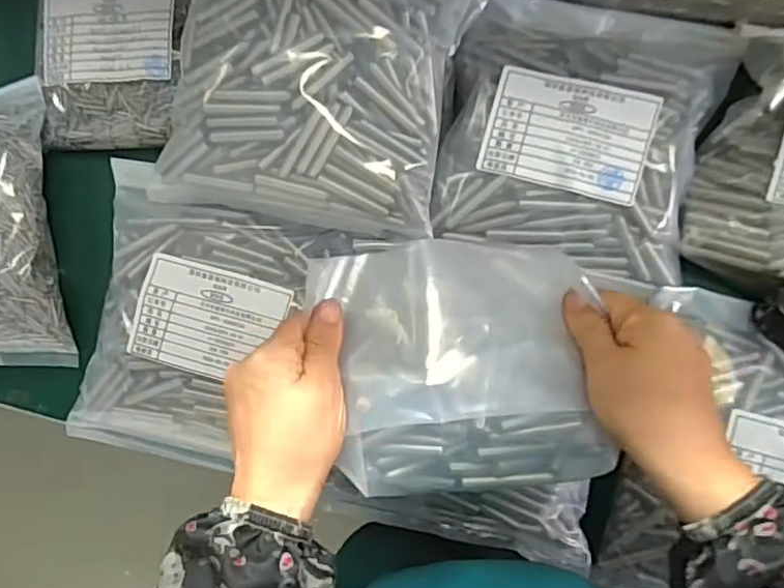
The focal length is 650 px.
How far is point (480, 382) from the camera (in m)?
0.32
